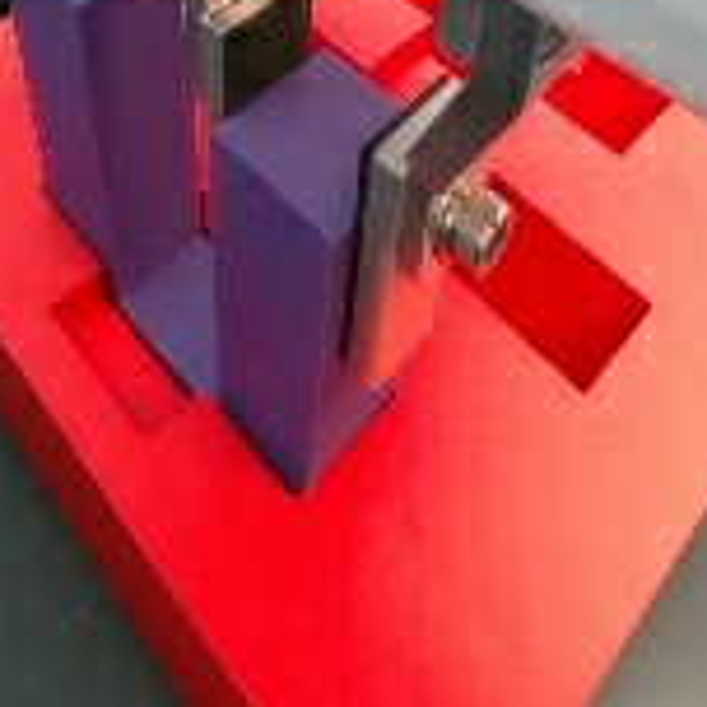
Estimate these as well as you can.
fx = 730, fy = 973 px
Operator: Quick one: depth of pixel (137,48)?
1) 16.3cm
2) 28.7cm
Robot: 1
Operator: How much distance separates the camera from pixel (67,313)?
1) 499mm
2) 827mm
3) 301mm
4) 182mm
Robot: 4
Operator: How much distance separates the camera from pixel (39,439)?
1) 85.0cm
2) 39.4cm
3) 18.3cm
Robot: 3
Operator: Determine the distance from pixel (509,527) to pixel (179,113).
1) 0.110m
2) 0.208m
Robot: 1
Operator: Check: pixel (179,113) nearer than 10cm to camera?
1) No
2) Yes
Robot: 1
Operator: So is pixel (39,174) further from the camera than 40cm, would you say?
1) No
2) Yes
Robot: 1
